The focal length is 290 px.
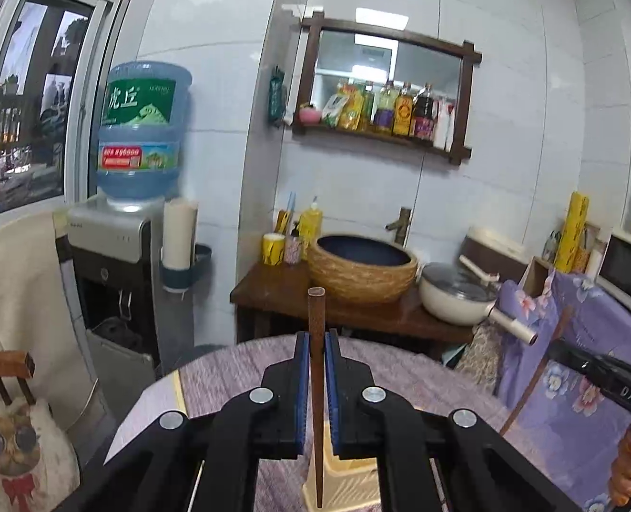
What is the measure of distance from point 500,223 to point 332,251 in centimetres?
79.1

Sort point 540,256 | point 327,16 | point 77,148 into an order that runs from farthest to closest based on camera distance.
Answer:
point 540,256
point 327,16
point 77,148

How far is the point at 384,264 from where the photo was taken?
1.085 m

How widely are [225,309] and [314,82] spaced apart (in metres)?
0.970

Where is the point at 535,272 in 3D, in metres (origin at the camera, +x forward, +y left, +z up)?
(1.134, -1.077, -0.074)

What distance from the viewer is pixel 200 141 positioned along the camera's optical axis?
79.6 cm

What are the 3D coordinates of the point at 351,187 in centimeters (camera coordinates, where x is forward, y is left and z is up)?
(118.0, -15.0, 28.2)

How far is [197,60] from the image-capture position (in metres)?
0.713

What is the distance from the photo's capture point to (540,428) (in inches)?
25.64

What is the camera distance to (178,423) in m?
0.059

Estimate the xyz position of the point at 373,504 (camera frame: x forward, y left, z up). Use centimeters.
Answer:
(29.9, -8.4, -35.4)

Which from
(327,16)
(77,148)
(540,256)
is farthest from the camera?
(540,256)

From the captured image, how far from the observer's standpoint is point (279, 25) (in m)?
0.747

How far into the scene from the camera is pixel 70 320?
67.7 centimetres

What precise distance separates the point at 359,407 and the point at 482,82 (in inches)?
54.75

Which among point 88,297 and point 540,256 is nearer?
point 88,297

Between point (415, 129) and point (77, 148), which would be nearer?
point (77, 148)

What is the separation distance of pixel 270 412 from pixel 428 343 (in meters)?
0.939

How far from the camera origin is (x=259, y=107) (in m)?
0.802

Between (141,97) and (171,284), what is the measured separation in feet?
1.617

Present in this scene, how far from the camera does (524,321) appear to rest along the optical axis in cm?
71.4

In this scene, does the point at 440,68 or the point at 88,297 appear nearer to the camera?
the point at 88,297

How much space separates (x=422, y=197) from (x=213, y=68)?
36.74 inches
